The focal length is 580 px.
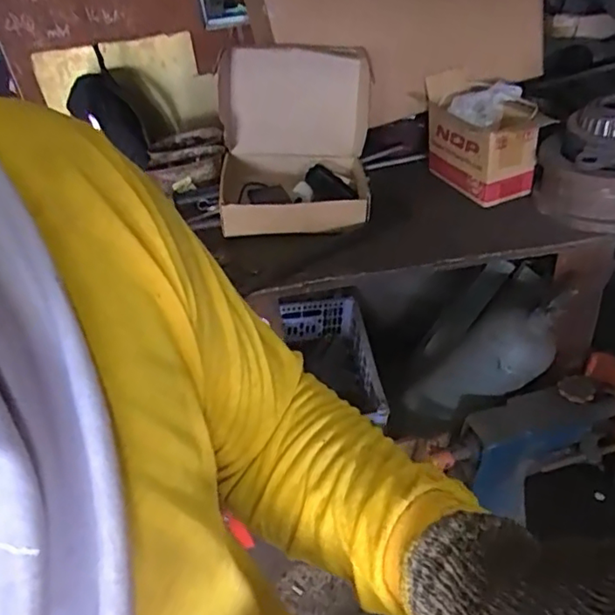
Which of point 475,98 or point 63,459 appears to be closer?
point 63,459

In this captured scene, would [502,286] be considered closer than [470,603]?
No

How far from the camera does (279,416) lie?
353 millimetres

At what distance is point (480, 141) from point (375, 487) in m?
0.89

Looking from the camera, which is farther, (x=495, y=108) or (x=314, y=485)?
(x=495, y=108)

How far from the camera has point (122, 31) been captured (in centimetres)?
160.7

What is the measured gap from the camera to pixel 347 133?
1.12m

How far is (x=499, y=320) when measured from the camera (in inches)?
47.70

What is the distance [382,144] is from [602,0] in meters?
0.70

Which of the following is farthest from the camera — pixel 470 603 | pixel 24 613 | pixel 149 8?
pixel 149 8

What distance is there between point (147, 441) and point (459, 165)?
3.380ft

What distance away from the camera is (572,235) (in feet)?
3.25

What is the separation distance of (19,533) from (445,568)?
17.1 cm

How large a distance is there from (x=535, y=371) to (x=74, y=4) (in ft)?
4.82

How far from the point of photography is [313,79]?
41.70 inches

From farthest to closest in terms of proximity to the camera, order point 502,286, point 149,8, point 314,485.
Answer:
point 149,8 → point 502,286 → point 314,485

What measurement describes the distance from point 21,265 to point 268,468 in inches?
7.93

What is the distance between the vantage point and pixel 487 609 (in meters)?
0.22

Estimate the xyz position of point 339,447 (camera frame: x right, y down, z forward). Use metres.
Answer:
(0.018, 0.080, 0.331)

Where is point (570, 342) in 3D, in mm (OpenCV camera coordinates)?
(577, 78, 1278)

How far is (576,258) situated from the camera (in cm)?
108.5

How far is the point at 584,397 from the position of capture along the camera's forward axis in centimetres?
111.1

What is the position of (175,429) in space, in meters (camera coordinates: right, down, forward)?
(-0.053, 0.049, 0.235)
